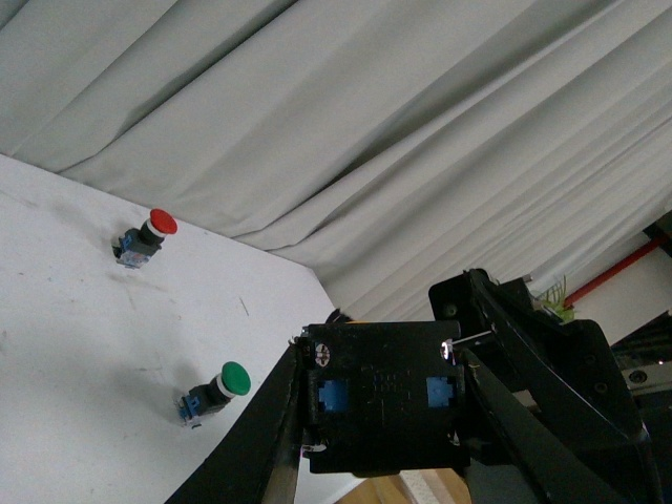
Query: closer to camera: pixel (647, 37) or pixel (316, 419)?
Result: pixel (316, 419)
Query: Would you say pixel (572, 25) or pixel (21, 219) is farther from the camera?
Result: pixel (572, 25)
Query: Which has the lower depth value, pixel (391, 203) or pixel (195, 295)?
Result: pixel (195, 295)
